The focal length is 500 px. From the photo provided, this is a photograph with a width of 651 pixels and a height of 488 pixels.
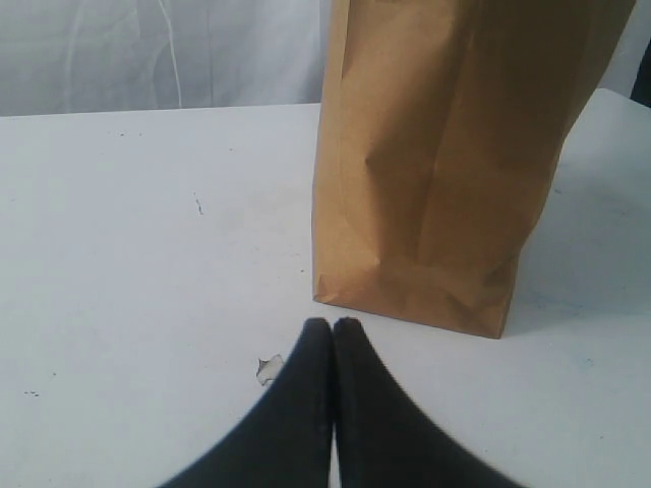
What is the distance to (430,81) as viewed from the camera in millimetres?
260

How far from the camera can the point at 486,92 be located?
26.2cm

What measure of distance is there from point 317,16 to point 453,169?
1.773 ft

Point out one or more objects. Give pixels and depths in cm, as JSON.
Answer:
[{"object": "brown paper bag", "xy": [448, 164], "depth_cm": 28.8}]

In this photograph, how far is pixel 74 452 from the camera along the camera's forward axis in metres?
0.261

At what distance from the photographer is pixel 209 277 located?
1.296 feet

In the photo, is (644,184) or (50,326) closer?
(50,326)

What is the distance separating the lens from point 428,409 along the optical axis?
302 millimetres

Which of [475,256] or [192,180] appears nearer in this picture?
[475,256]

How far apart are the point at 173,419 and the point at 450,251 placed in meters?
0.193

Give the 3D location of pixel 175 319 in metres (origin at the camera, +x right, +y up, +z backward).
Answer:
(-0.104, -0.069, -0.352)

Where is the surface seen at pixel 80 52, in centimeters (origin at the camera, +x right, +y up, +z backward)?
(-32.5, 22.7, -67.8)

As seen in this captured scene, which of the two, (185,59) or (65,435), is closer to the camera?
(65,435)

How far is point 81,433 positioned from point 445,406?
0.677 feet

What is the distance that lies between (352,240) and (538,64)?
0.153 m

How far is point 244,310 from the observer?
14.36 inches

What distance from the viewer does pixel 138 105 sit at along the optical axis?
736mm

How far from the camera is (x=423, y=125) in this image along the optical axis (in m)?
0.275
